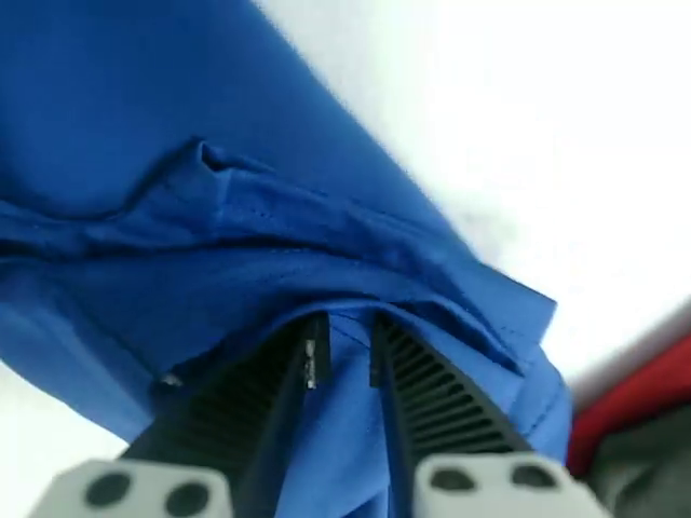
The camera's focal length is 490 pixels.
Input: What is the depth value of the red shirt at pixel column 638, row 398? I need it in millimetres. Number only.
Output: 159
Input: What is the depth value of the blue shirt at pixel column 215, row 248? I need it in millimetres. Number only.
Output: 129
Input: What is the depth value of the spot at column 360, row 324? I need it in millimetres. Number only.
Output: 134
Input: What is the depth value of the spot at column 460, row 60? I need it in millimetres. Number only.
Output: 130
Input: What is the depth value of the spot at column 557, row 350? I need it in millimetres. Number only.
Output: 161
Input: What is the depth value of the spot at column 180, row 295? I need it in millimetres. Number only.
Output: 127
